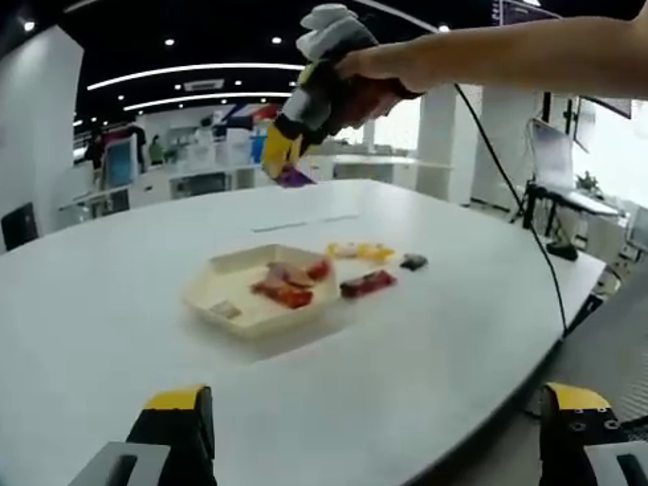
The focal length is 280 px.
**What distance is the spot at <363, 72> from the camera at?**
23.5 centimetres.

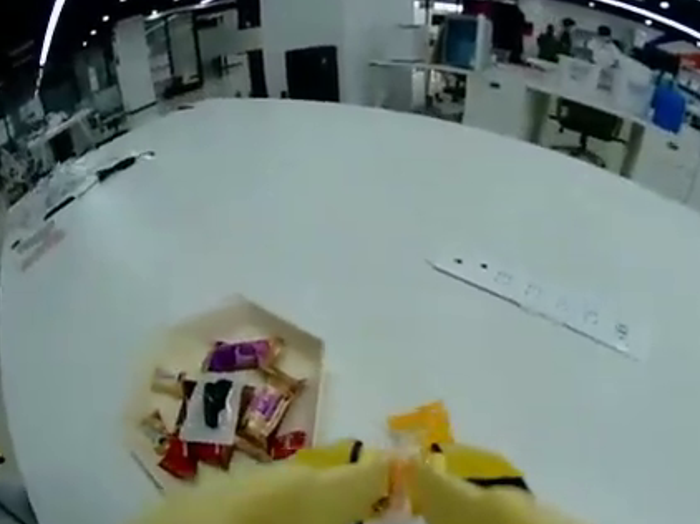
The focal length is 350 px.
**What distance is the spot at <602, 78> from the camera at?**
147.0 centimetres.

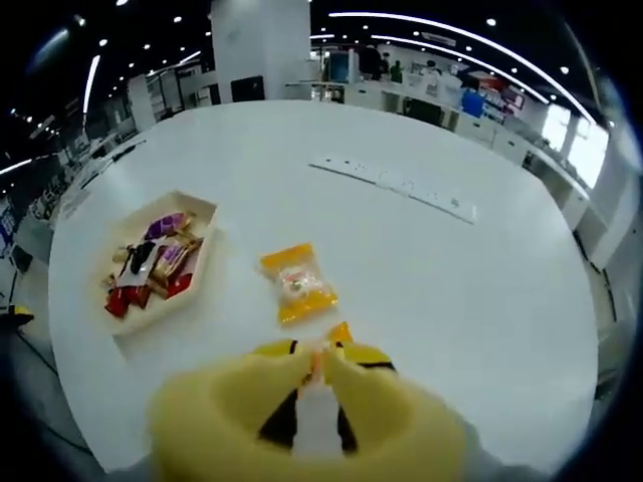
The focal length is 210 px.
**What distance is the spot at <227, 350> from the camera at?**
14.9 centimetres.

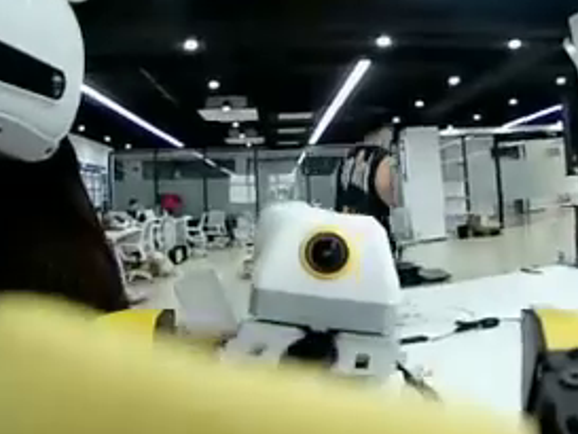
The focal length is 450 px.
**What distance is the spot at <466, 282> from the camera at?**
179.3 centimetres.

